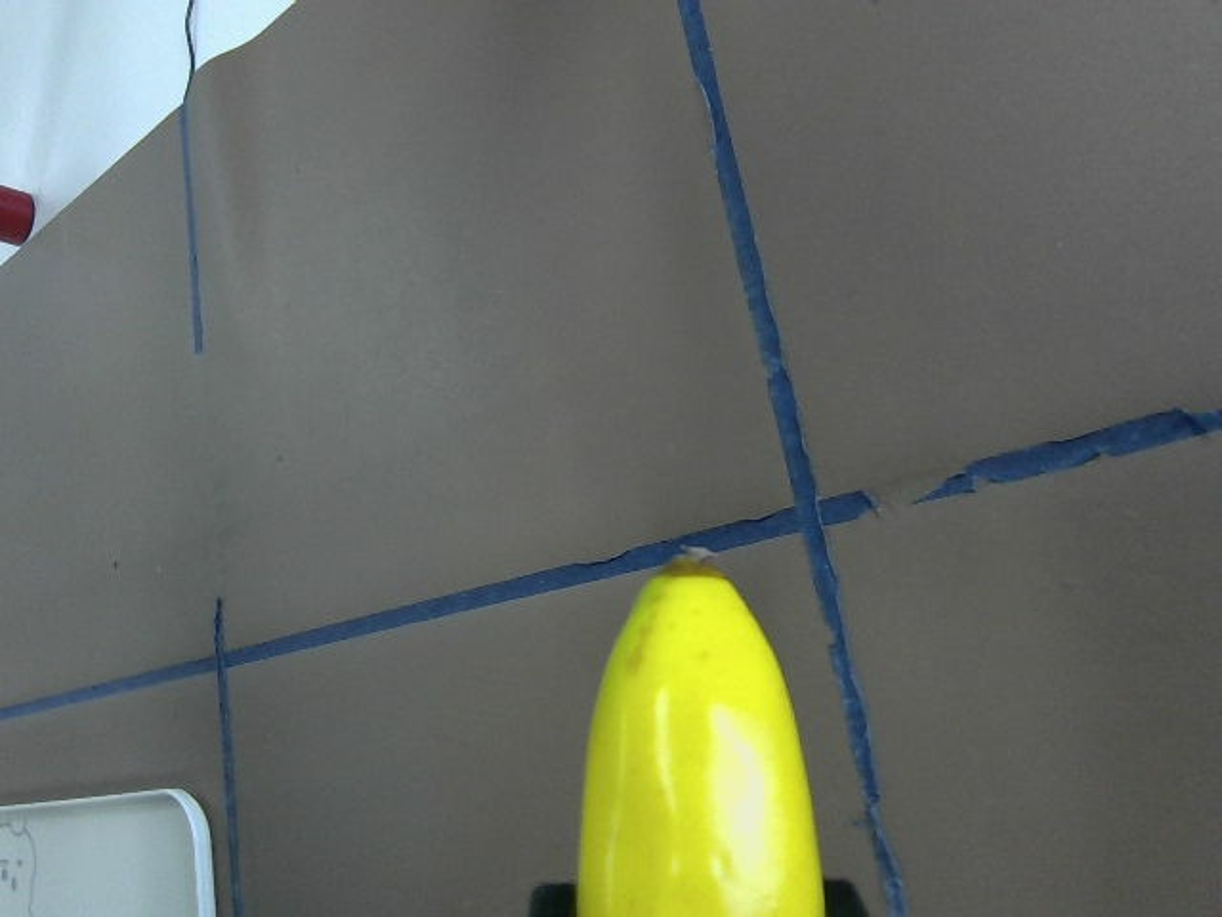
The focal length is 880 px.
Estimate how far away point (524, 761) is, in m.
0.41
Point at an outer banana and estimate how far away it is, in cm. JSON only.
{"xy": [697, 820], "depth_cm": 13.4}
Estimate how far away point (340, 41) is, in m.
0.54
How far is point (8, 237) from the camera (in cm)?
102.2
